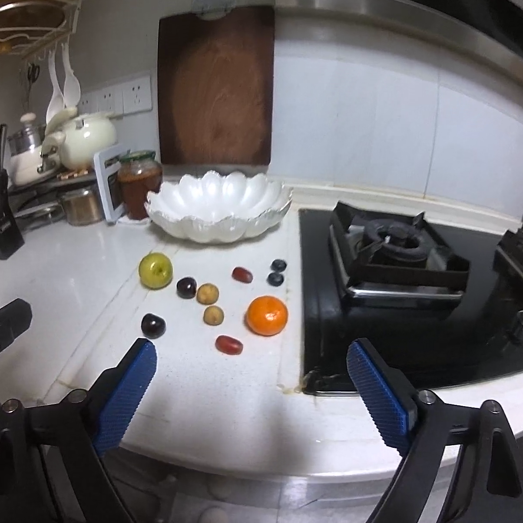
Operator: For someone standing across from the camera and looking straight back at it, is the orange at (x=266, y=315) to the left or right of the black gas stove at (x=454, y=305)?
Robot: right
Operator: Would the orange at (x=266, y=315) have to shift left in the image to move horizontally toward the black gas stove at (x=454, y=305)?
Robot: no
